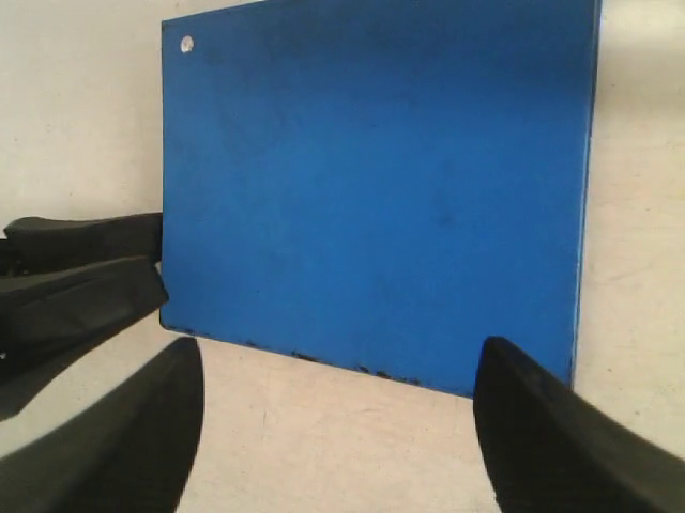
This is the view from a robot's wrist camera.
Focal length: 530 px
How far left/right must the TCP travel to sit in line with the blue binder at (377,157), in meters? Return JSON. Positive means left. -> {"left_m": -0.016}
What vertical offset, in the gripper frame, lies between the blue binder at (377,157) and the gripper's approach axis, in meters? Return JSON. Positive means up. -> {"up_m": 0.029}
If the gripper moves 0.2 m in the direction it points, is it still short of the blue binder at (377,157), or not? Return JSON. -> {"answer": false}
